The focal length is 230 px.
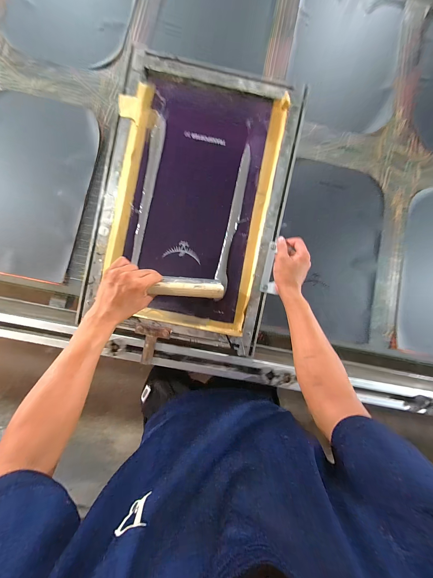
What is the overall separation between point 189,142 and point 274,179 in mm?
224

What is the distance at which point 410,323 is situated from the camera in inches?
41.01

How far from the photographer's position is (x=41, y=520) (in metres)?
0.21

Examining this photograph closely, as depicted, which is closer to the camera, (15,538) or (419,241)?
(15,538)

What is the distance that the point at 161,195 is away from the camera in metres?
0.56

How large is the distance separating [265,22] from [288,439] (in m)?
1.06

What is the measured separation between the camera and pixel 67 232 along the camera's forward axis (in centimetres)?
57.9

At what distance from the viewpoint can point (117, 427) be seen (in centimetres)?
134.2

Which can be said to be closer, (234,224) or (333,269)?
(234,224)

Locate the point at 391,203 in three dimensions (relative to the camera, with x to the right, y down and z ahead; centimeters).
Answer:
(48.9, -23.8, 64.1)

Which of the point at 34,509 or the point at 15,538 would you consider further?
the point at 34,509

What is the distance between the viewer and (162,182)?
0.56m

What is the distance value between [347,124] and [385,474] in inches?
32.30

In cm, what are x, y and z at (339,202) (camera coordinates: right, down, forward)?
(34.8, -24.5, 64.8)

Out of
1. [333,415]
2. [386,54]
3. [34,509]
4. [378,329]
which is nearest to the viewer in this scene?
[34,509]

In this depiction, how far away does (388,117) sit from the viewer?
0.66 metres

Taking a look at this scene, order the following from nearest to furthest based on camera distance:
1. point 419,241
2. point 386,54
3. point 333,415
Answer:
point 333,415 < point 386,54 < point 419,241

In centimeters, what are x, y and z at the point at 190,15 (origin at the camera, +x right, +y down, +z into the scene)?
(-7.5, -79.5, 66.7)

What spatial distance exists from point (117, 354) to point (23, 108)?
682 mm

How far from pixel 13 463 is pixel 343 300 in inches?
28.08

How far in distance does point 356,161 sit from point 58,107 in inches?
32.51

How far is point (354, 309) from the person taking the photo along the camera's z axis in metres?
0.62

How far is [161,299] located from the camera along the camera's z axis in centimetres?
57.6
